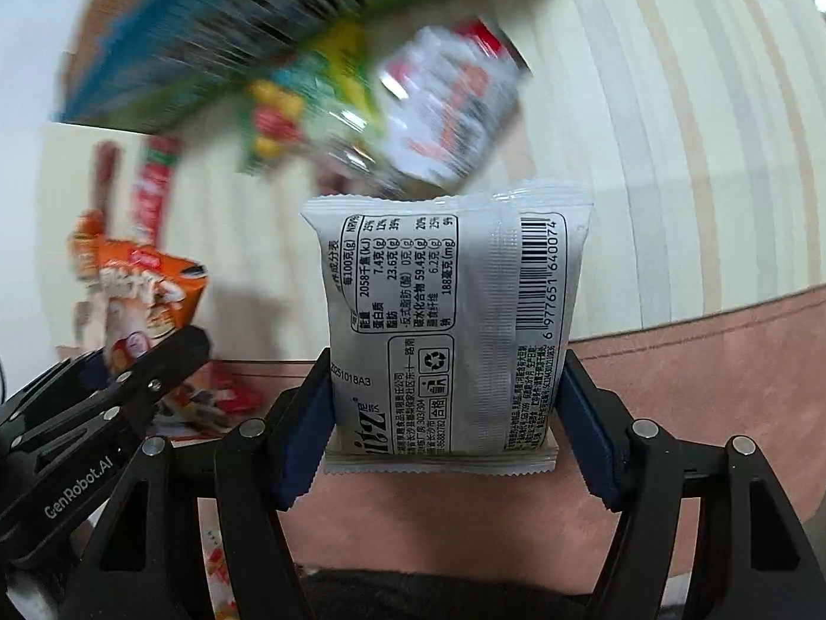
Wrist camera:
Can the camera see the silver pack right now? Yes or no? yes
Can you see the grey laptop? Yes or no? no
